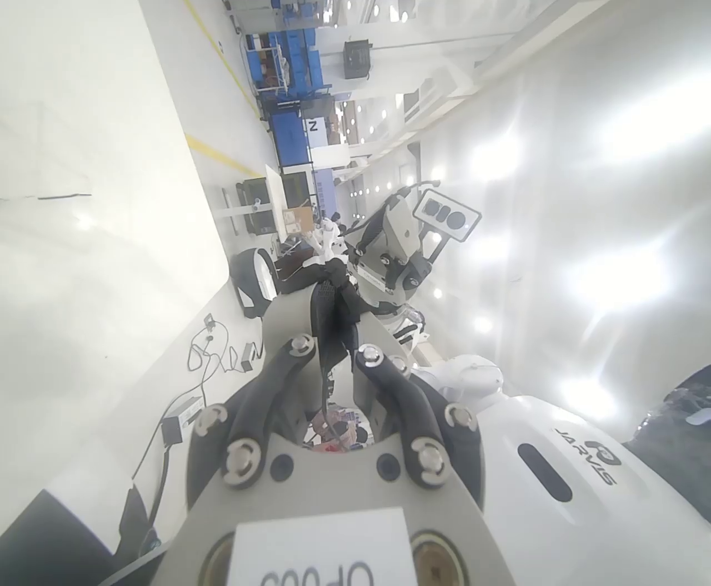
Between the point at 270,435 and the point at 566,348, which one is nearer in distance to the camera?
the point at 270,435

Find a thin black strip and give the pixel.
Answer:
(327,382)

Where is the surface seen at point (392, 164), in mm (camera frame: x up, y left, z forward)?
(3609, -1440, 7066)

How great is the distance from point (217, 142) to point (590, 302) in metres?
4.967

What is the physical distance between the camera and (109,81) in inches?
13.78

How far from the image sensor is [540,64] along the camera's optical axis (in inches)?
141.18

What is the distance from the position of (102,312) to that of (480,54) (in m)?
6.543

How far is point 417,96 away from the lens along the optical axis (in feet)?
18.822

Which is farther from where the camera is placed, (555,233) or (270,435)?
(555,233)

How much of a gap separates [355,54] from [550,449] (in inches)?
269.85

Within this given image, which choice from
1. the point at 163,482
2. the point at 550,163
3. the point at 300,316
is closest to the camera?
the point at 300,316

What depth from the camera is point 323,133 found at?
6.196 meters

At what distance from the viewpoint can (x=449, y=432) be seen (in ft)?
0.233

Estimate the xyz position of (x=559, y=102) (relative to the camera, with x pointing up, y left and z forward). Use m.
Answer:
(2.565, -2.967, 3.379)

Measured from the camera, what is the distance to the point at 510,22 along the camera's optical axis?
3.763 metres

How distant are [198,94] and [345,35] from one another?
419.0cm

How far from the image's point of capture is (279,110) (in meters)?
5.586

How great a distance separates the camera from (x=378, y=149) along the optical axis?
6.821m
